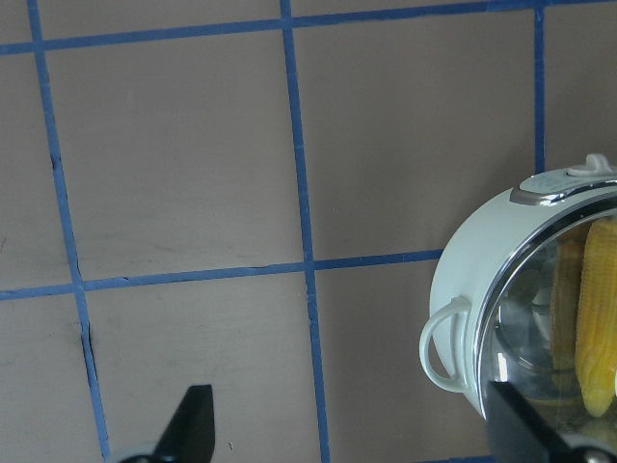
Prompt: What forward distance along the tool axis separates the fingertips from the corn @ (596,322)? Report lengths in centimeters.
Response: 22.2 centimeters

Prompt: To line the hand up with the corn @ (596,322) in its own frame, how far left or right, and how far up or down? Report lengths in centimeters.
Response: 23.6 centimeters to the right, 4.4 centimeters down

